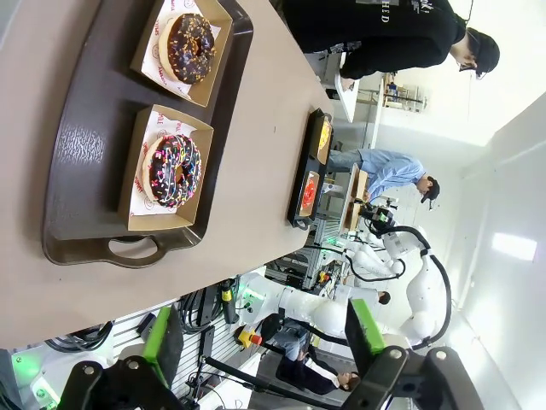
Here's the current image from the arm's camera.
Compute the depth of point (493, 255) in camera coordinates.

Estimated at 2.96 m.

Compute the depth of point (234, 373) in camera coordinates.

Estimated at 0.77 m.

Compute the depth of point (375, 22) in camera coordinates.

Estimated at 0.82 m.

